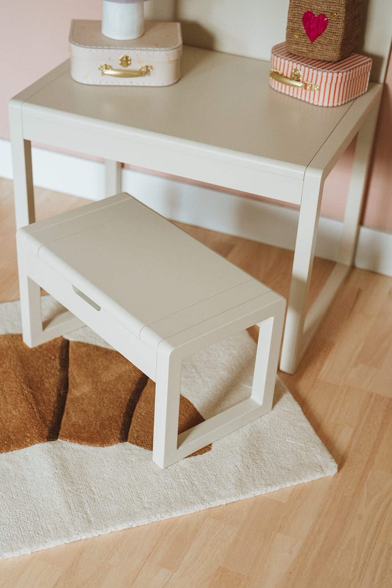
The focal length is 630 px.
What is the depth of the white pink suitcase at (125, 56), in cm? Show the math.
Opposite edges: (69, 51), (182, 53)
True size ≈ 25.5 cm
Size in the image = √((182 − 69)² + (53 − 51)²) = 113 px
Depth = focal length × true size / size in the image = 630 × 25.5 / 113 = 142.2 cm
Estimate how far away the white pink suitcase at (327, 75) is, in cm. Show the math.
Opposite edges: (270, 68), (368, 84)
True size ≈ 22.1 cm
Size in the image = √((368 − 270)² + (84 − 68)²) = 99 px
Depth = focal length × true size / size in the image = 630 × 22.1 / 99 = 140.6 cm
